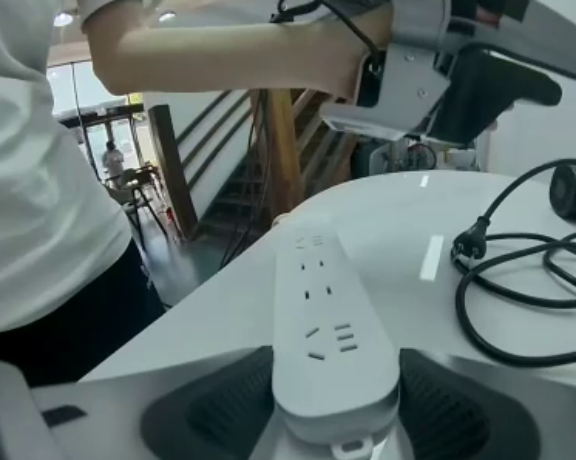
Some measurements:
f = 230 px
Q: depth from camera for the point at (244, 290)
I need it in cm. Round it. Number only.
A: 21
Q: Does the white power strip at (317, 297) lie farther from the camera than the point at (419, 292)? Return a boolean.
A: False
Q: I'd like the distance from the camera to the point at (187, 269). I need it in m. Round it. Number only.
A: 2.12
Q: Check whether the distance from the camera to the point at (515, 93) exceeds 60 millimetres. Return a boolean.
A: True
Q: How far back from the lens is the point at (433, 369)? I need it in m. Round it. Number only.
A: 0.06
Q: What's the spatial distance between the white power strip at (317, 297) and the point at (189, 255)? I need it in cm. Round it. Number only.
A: 243
